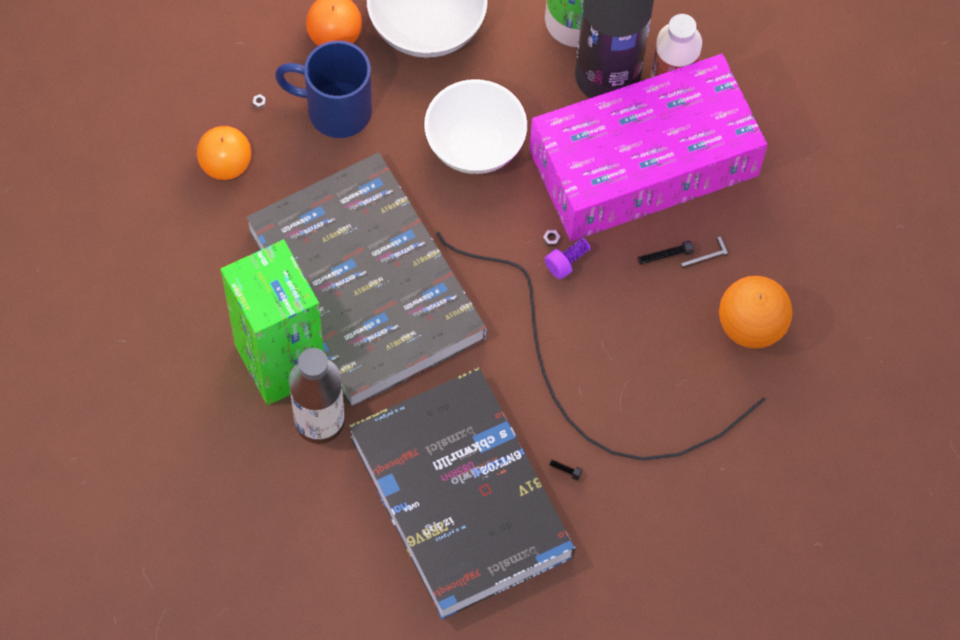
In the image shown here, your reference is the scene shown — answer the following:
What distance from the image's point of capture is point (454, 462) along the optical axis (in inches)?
99.57

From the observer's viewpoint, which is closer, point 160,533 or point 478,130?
point 160,533

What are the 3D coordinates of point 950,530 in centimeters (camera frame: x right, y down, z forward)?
(50.0, 22.4, 254.9)

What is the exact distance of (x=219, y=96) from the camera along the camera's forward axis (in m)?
2.737

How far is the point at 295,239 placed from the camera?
263.1 cm

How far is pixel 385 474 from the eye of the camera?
2.522m

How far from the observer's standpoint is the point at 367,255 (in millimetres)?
2625

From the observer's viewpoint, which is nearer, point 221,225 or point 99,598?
point 99,598

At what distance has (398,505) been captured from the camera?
2.509 meters

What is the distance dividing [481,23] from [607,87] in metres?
0.162

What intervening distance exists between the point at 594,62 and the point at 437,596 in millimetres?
629

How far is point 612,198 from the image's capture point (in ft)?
8.566

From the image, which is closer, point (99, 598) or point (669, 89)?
point (99, 598)

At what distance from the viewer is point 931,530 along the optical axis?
8.361 feet

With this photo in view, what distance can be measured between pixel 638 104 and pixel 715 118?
0.086m

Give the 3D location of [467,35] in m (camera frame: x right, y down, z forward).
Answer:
(-0.014, -0.326, 2.751)

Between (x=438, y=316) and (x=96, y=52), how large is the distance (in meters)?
0.523
